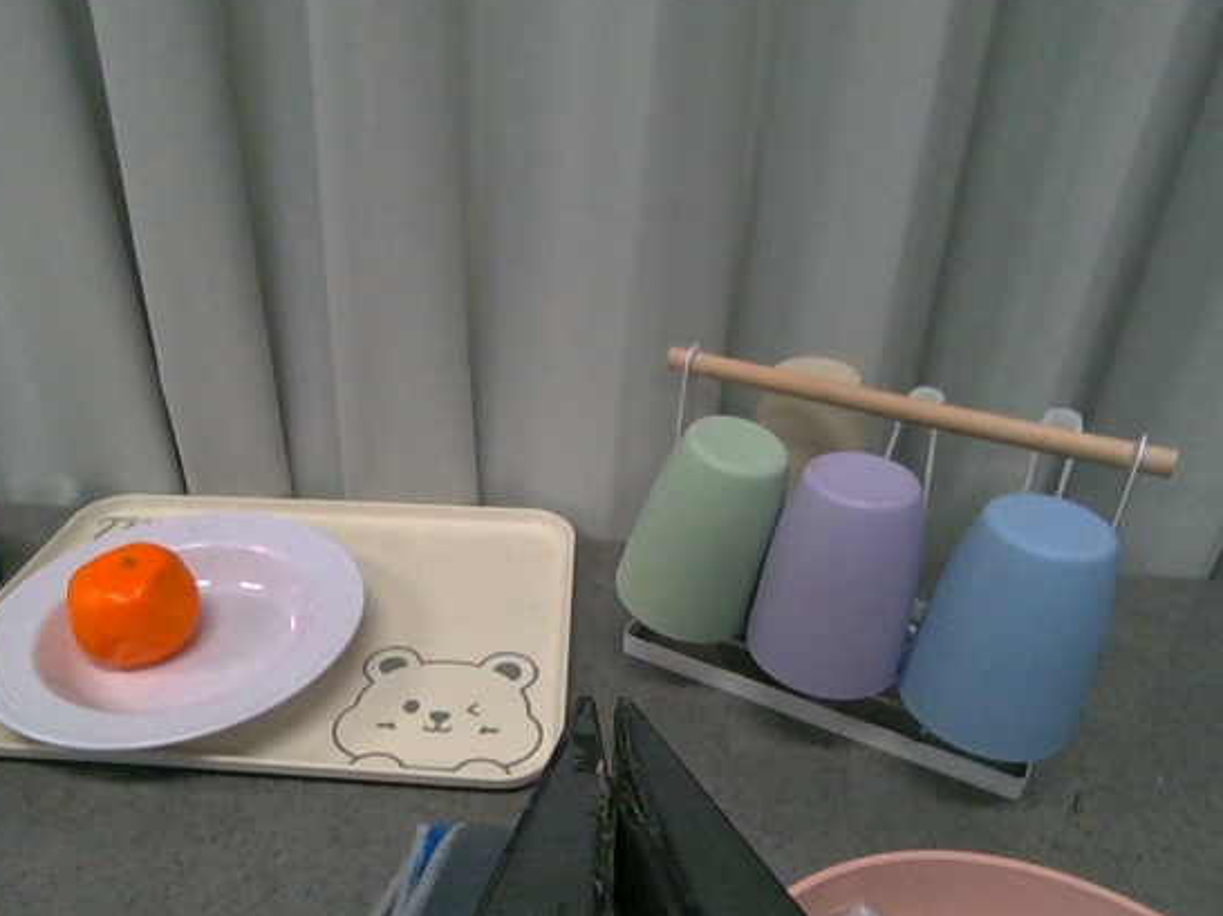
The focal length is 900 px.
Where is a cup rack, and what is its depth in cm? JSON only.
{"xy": [876, 722], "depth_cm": 48.4}
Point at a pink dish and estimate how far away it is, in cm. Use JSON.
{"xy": [977, 905], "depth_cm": 31.2}
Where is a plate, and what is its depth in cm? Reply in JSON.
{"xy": [278, 585], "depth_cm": 60.9}
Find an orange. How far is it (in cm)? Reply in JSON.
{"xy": [135, 608], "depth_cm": 51.4}
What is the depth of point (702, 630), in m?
0.484
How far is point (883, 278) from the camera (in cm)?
55.5
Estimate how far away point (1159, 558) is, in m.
0.638
